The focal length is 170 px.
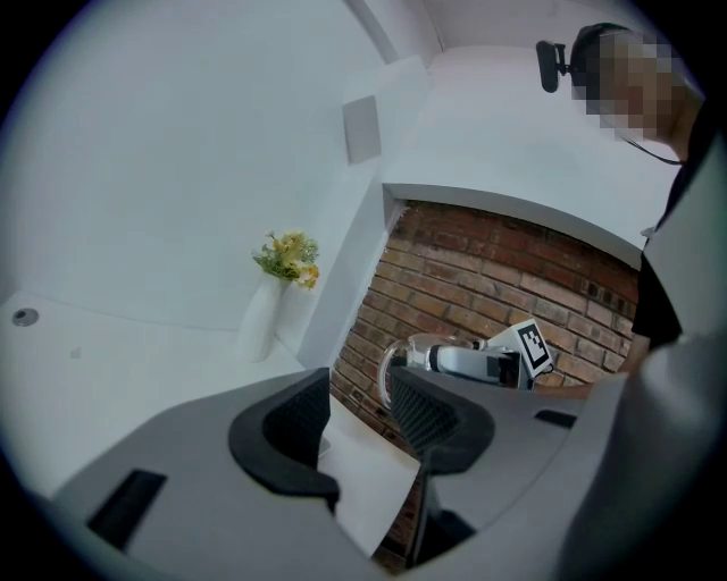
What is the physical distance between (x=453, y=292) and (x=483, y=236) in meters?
0.211

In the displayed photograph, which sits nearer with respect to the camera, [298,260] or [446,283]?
[298,260]

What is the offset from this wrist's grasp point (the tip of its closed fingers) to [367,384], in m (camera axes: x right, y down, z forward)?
(0.008, 0.284, 0.453)

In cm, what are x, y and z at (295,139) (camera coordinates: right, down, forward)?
(-19.8, -44.5, 39.0)

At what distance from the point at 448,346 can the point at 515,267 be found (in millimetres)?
482

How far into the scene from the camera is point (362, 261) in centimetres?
60.5

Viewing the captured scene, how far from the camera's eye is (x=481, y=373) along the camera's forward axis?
0.128 metres

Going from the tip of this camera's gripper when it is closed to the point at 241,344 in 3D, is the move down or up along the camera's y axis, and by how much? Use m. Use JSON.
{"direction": "down", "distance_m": 0.085}

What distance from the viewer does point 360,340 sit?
0.615 metres

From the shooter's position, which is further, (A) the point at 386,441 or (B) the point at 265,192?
(B) the point at 265,192

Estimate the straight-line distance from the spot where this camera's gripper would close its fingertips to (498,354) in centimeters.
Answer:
13.6

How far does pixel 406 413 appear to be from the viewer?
81mm

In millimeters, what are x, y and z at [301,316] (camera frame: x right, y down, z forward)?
(-195, 85, 523)

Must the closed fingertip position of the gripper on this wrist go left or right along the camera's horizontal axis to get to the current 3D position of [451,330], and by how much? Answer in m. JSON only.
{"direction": "right", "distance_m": 0.257}

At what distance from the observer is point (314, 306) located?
504 millimetres

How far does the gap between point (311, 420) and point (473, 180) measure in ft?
1.907

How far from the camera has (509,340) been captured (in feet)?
0.527

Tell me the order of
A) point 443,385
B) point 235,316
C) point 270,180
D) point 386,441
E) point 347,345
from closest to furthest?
point 443,385 → point 386,441 → point 270,180 → point 235,316 → point 347,345

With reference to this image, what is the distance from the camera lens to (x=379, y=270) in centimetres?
64.1

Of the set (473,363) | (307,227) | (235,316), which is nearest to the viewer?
(473,363)

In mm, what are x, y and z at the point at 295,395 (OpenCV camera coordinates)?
(-29, 46, 64)

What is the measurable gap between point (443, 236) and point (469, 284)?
0.187 m

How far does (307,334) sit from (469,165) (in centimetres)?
71.2

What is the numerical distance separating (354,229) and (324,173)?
0.236m

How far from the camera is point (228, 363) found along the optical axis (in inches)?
12.93

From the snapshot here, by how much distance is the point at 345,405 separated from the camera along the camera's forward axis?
1.904 ft

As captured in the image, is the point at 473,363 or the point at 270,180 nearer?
the point at 473,363
